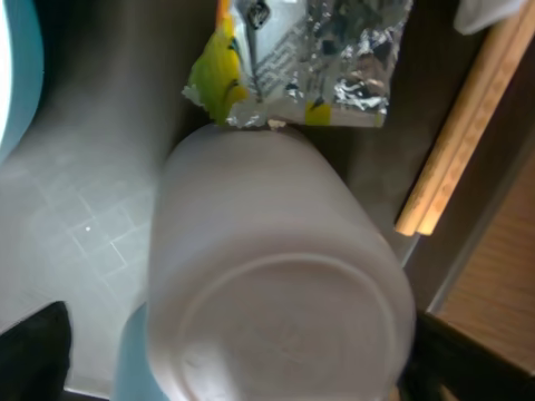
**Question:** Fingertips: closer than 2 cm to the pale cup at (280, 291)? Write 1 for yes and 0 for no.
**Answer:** 0

